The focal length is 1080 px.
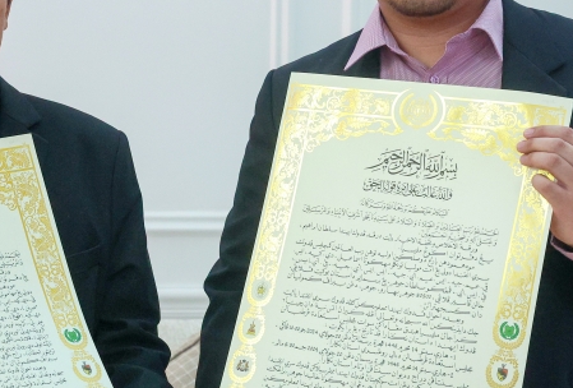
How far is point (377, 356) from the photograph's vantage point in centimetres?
134

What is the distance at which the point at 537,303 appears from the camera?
1420 millimetres

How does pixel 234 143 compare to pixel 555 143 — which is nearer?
pixel 555 143

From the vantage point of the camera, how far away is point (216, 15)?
9.22ft

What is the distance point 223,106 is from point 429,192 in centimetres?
152

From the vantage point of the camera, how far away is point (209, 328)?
4.90ft

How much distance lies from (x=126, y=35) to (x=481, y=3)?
1.43m

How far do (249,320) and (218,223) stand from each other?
1.45 m

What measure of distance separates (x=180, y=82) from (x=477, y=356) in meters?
1.64

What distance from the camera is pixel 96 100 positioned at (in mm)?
2767

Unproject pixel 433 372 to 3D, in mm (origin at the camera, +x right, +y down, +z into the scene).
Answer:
(175, 213, 1322)

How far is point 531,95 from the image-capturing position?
1.33 m

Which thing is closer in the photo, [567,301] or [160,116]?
[567,301]

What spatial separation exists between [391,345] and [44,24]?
5.56 feet

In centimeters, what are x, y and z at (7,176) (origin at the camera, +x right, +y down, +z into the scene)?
(-37, -2, 139)

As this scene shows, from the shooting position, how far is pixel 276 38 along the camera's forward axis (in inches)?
111

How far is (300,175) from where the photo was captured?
1413 mm

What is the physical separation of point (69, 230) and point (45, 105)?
0.69 ft

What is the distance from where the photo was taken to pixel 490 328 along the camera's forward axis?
4.33 ft

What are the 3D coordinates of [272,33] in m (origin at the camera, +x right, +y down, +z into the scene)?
(-0.04, -0.42, 2.82)

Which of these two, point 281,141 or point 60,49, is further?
point 60,49
